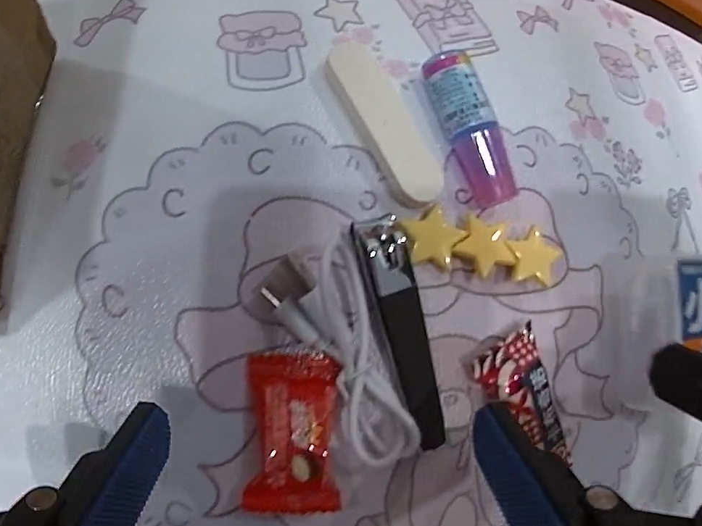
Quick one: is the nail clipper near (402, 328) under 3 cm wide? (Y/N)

Y

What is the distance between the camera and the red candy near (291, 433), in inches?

Close to 4.7 in.

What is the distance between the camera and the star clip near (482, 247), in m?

Estimated at 0.141 m.

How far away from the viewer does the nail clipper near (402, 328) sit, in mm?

130 mm, roughly.

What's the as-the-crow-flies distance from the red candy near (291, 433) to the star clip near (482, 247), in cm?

Around 8.5 cm, point to point.

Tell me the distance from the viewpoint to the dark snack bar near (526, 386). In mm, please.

136 mm.

